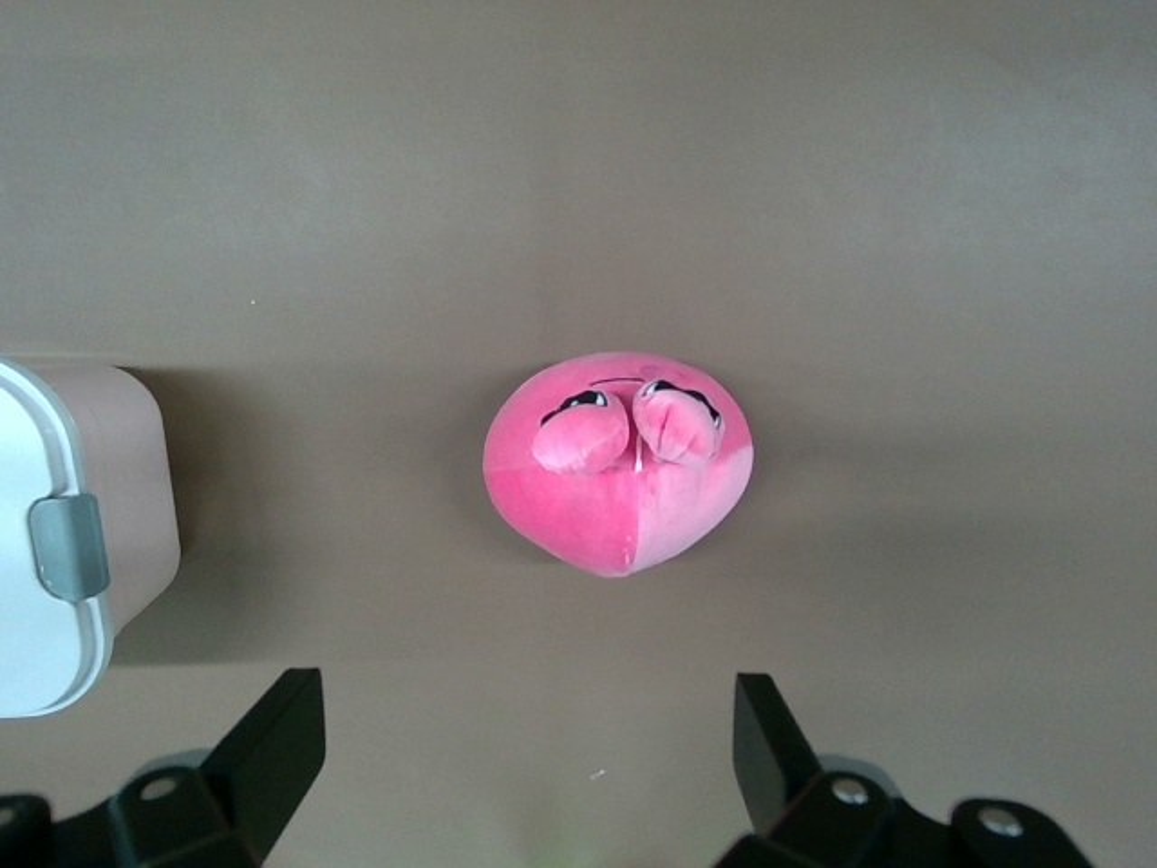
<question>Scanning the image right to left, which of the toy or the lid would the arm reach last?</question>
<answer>The lid</answer>
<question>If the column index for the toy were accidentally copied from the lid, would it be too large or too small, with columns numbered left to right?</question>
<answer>Too small</answer>
